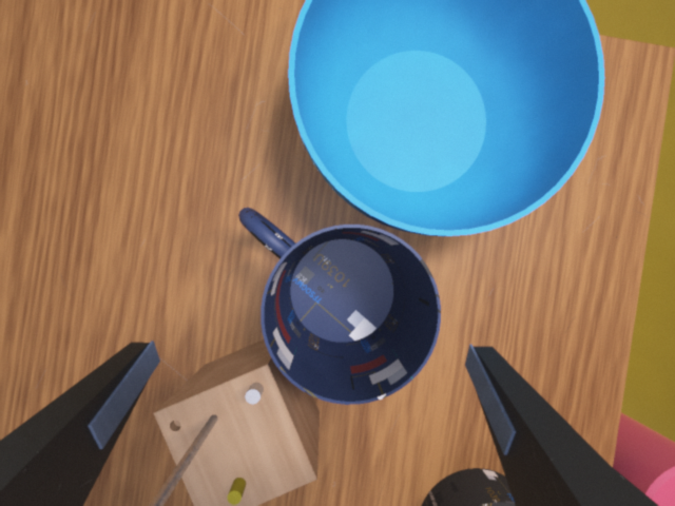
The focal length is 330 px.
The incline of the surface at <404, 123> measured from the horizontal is 0 deg.
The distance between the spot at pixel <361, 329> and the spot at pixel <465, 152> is 0.16 m.
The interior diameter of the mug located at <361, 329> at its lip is 0.09 m.
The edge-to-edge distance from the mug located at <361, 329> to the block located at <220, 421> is 0.01 m.
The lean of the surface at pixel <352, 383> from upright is 1 deg.
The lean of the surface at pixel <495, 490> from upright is 1 deg.
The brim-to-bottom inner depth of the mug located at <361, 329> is 0.09 m.
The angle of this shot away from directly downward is 2 deg.
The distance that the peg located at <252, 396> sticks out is 0.01 m.
